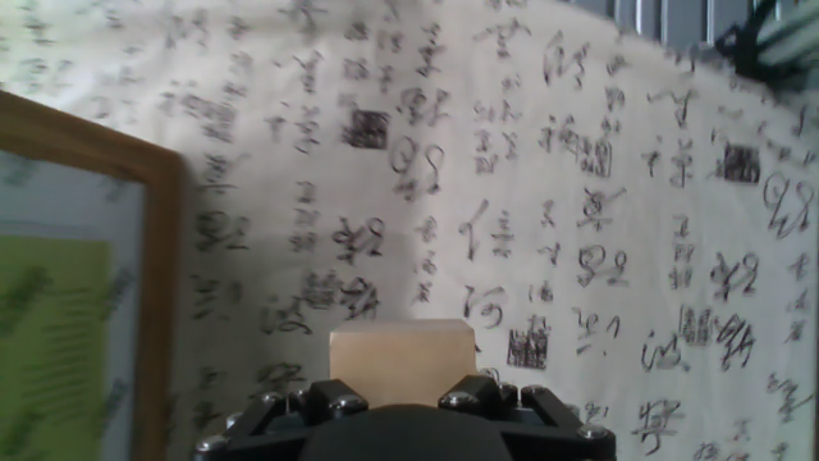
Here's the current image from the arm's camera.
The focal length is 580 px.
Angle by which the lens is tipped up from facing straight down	2 degrees
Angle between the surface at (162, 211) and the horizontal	66 degrees
